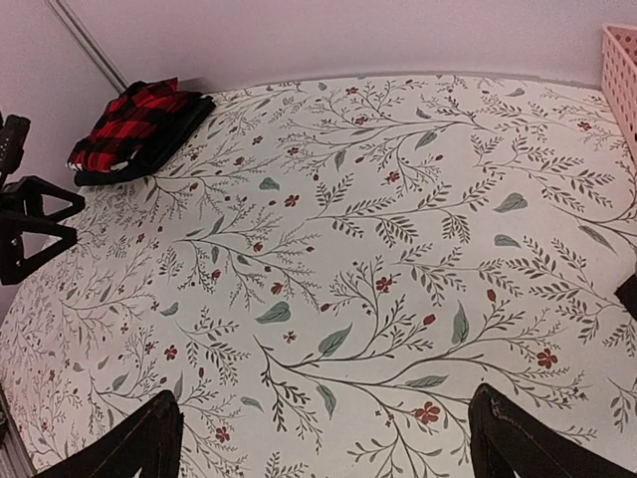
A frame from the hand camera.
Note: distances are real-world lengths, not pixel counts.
The segment joining the spot at pixel [341, 439] and the spot at pixel [412, 24] has a length of 17.9 inches.
In camera coordinates, the spot at pixel [412, 24] has a depth of 14.4 inches.
The range from the camera to the spot at pixel [341, 439] is 8.2 inches.
Between the spot at pixel [382, 87] and the spot at pixel [466, 298], the nearer to the camera turns out to be the spot at pixel [466, 298].
